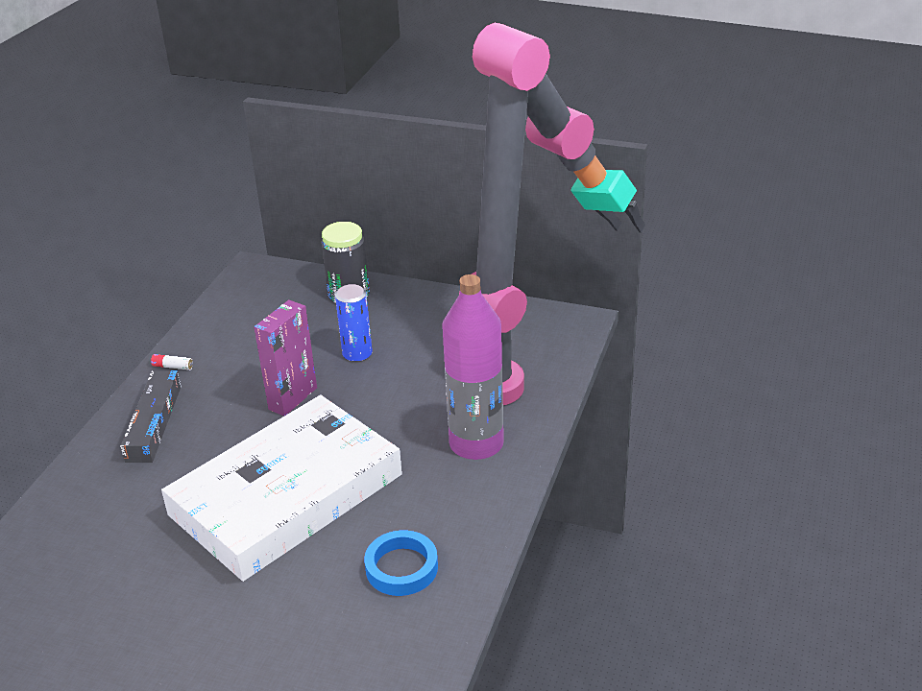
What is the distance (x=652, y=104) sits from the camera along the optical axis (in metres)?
4.46

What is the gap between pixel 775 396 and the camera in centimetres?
306.8

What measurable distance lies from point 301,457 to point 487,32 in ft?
2.26

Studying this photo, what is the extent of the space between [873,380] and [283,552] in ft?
6.32

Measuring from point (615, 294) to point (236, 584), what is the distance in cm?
98.8

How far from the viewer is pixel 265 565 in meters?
1.71

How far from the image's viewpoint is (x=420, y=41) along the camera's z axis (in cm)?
502.1

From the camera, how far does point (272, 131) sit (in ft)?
7.74

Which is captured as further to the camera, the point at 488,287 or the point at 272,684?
the point at 488,287

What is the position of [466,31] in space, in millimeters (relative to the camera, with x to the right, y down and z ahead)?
(23, -1346, 5094)

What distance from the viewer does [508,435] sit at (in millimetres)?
1924

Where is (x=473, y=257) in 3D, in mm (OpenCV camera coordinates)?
(26, -176, 2381)

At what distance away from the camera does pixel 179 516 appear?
1.77 m

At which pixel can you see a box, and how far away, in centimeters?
(285, 357), 193.4 centimeters

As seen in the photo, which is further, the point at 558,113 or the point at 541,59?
the point at 558,113

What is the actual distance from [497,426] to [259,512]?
39.0 cm

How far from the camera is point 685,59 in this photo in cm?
477.7

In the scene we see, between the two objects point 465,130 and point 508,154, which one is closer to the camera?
point 508,154
